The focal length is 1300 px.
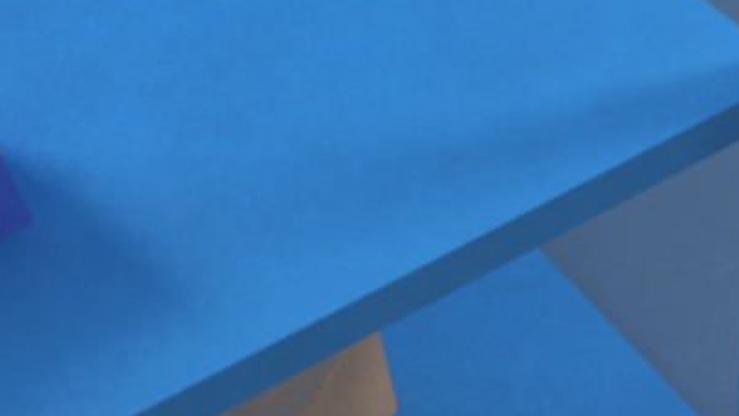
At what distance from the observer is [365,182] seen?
0.39 m

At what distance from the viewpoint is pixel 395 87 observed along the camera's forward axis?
418mm

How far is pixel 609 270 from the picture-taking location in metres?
0.67

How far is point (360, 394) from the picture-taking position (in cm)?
56.6

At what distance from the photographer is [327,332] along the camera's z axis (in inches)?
14.09

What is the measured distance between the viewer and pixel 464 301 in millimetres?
648

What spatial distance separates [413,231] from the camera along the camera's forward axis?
0.37m

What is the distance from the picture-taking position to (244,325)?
356 millimetres
